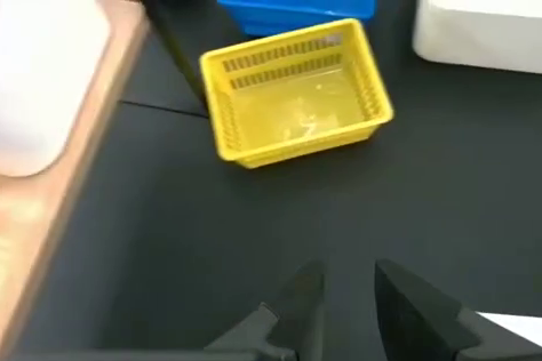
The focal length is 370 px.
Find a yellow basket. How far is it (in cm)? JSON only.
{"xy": [296, 95], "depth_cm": 39.7}
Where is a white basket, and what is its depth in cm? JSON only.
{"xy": [535, 35], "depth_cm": 33.7}
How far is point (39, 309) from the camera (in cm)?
34.5
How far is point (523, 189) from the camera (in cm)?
36.7
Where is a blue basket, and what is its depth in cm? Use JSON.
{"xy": [265, 17], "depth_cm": 37.9}
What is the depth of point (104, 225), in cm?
36.5
